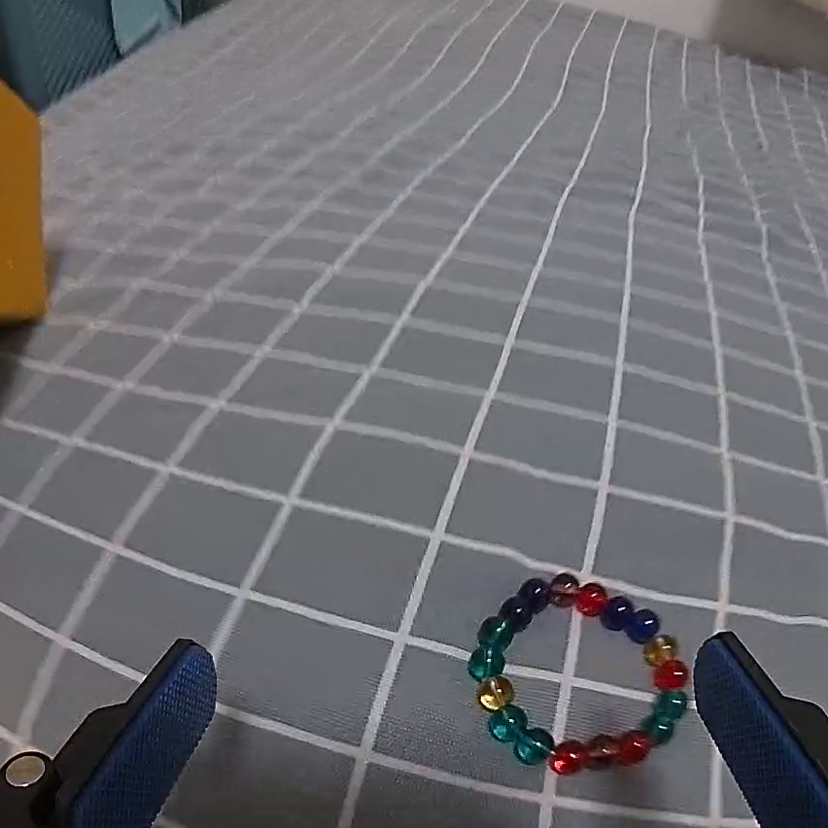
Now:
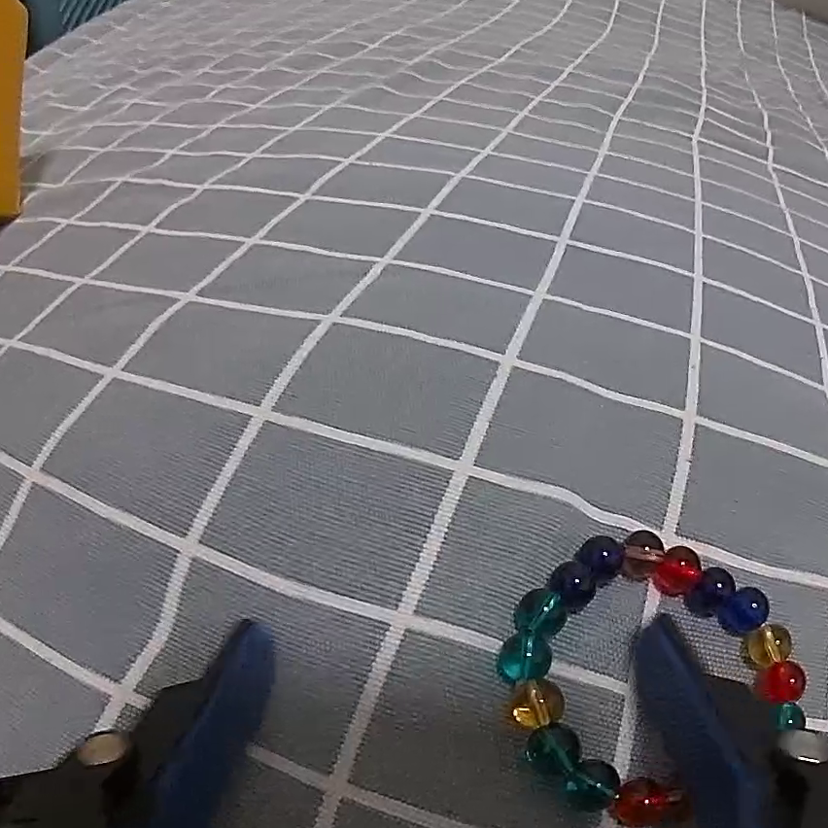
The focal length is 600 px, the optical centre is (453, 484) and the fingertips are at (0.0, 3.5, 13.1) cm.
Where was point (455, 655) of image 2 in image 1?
[439, 662]
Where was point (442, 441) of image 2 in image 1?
[421, 517]
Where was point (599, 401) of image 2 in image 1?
[533, 481]
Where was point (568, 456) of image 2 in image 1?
[510, 523]
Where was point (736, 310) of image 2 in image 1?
[649, 392]
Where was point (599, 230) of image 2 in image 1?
[540, 325]
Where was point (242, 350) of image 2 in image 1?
[268, 451]
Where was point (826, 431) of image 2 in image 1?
[718, 487]
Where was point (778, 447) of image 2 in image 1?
[674, 505]
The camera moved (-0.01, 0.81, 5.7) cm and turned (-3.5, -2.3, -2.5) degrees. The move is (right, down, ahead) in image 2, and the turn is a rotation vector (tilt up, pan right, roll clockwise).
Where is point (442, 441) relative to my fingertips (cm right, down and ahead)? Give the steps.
Same point in image 1: (421, 517)
Lens distortion: small
Corrected for the turn = (421, 517) rotated by (3.5, 2.3, 2.5) degrees = (445, 479)
Parallax in y = 479 − 441 = 38 px
Pixels from centre = 479 − 484 = -5 px
Depth = (focal length × move down − pixels from centre × move ahead) / parallax = (600 × 0.81 − (-5) × 5.7) / 38 = (486 − (-28.5)) / 38 = 514.5 / 38 = 13.5 cm
Right of the camera = (x − centre x) × depth / focal length = (442 − 453) × 13.5 / 600 = -0.2 cm
Down from the camera = (y − centre y) × depth / focal length = (441 − 484) × 13.5 / 600 = -1.0 cm
Offset = (right, down, depth) − fingertips = (-0.2, -1.0, 13.5) − (0.0, 3.5, 13.1) = (-0.2, -4.5, 0.4) cm
Between the fingers? no
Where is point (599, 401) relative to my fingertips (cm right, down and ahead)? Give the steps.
Same point in image 1: (533, 481)
Lens distortion: small
Corrected for the turn = (533, 481) rotated by (3.5, 2.3, 2.5) degrees = (559, 448)
Parallax in y = 448 − 401 = 47 px
Pixels from centre = 448 − 484 = -36 px
Depth = (focal length × move down − pixels from centre × move ahead) / parallax = (600 × 0.81 − (-36) × 5.7) / 47 = (486 − (-205.2)) / 47 = 691.2 / 47 = 14.7 cm
Right of the camera = (x − centre x) × depth / focal length = (599 − 453) × 14.7 / 600 = 3.6 cm
Down from the camera = (y − centre y) × depth / focal length = (401 − 484) × 14.7 / 600 = -2.0 cm
Offset = (right, down, depth) − fingertips = (3.6, -2.0, 14.7) − (0.0, 3.5, 13.1) = (3.6, -5.5, 1.6) cm
Between the fingers? no
